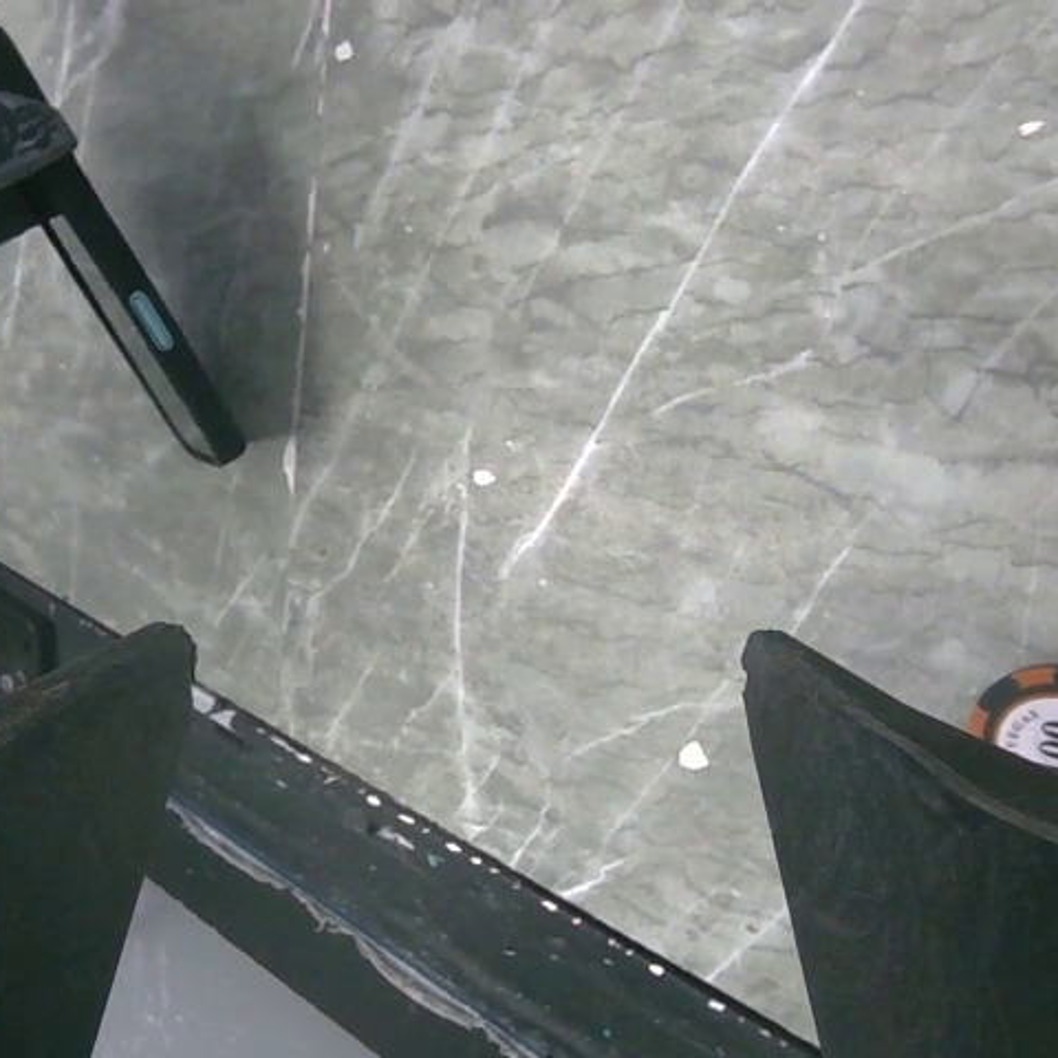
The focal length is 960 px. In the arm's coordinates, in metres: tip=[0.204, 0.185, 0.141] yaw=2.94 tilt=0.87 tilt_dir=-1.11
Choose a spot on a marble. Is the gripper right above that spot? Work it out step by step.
Marble: pixel (843, 320)
Spot straight below the gripper: (773, 505)
Error right in the image ~ 0.015 m
Error up in the image ~ 0.048 m
Image right, in the arm's axes = (cos(yaw), sin(yaw)) = (cos(2.94), sin(2.94)) = (-0.980, 0.200)
Image up, in the arm's axes = (-sin(yaw), cos(yaw)) = (-0.200, -0.980)
Move = error right * image right + error up * image up = 0.015 * (-0.980, 0.200) + 0.048 * (-0.200, -0.980) = (-0.024, -0.044) m
New position = tip + move = (0.204, 0.185) + (-0.024, -0.044) = (0.180, 0.141) m
Distance to move = sqrt((-0.024)**2 + (-0.044)**2) = 0.050 m
Lined up (within 0.02 m)? 0.050 >= 0.02, so no
